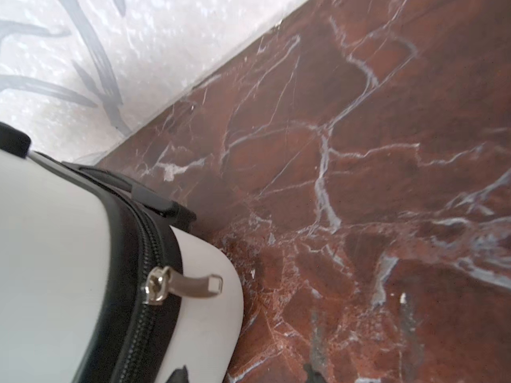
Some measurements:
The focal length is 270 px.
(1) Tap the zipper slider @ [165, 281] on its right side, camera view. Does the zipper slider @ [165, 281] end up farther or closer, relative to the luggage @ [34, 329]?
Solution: closer
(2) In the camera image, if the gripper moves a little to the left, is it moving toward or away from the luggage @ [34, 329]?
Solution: toward
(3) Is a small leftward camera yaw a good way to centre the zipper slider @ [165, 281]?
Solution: yes
